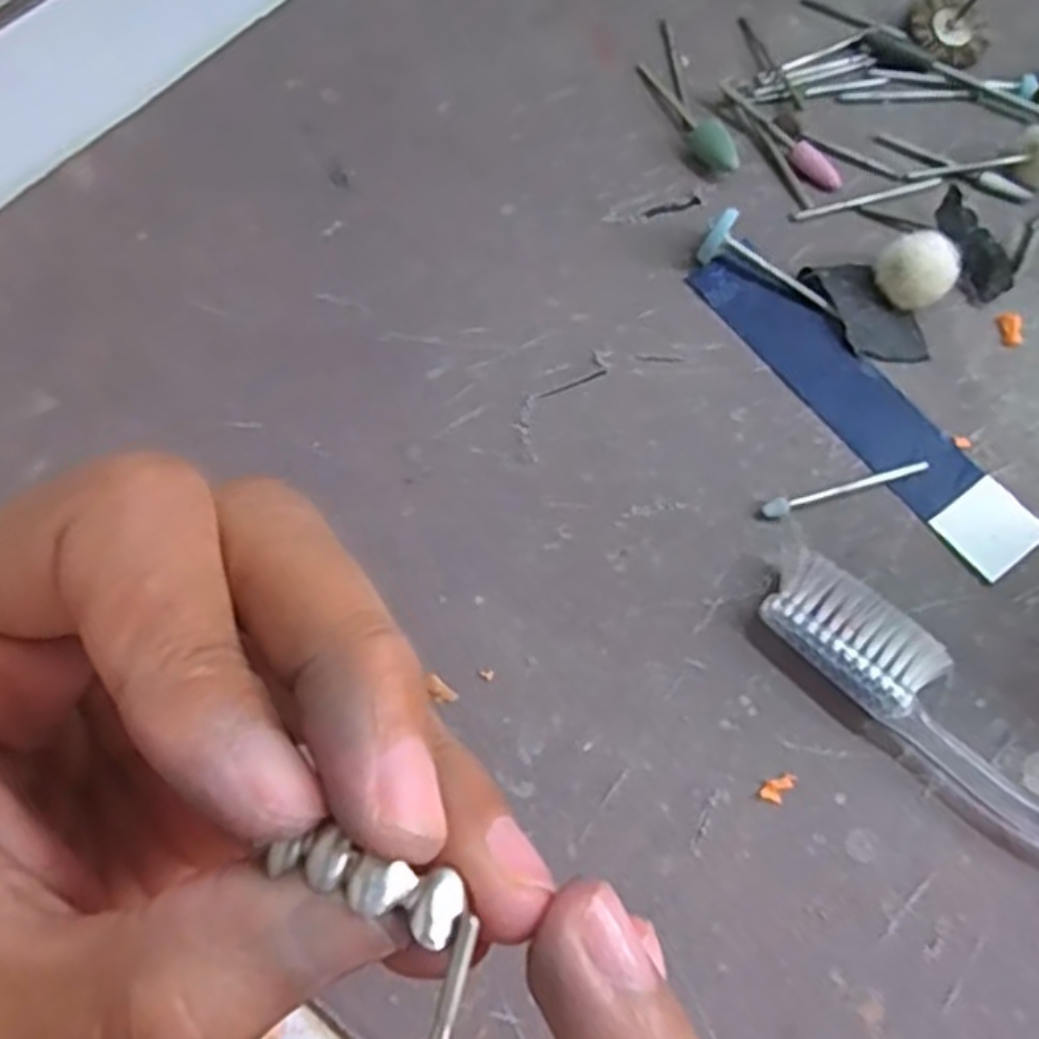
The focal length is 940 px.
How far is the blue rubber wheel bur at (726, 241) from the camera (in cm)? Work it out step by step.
Endpoints: (694, 256), (838, 314)
True size ≈ 3.9 cm
Size in pixels = √((838 - 694)² + (314 - 256)²) = 155 px
Depth = focal length × true size / size in pixels = 940 × 3.9 / 155 = 23.7 cm
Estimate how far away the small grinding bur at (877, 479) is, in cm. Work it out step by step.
Endpoints: (756, 515), (924, 461)
True size ≈ 4.1 cm
Size in pixels = √((924 - 756)² + (515 - 461)²) = 176 px
Depth = focal length × true size / size in pixels = 940 × 4.1 / 176 = 21.9 cm
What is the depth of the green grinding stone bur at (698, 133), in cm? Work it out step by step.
Endpoints: (642, 63), (714, 174)
True size ≈ 3.6 cm
Size in pixels = √((714 - 642)² + (174 - 63)²) = 132 px
Depth = focal length × true size / size in pixels = 940 × 3.6 / 132 = 25.6 cm
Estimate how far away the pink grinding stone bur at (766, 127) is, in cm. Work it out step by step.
Endpoints: (722, 93), (842, 183)
True size ≈ 4.1 cm
Size in pixels = √((842 - 722)² + (183 - 93)²) = 150 px
Depth = focal length × true size / size in pixels = 940 × 4.1 / 150 = 25.7 cm
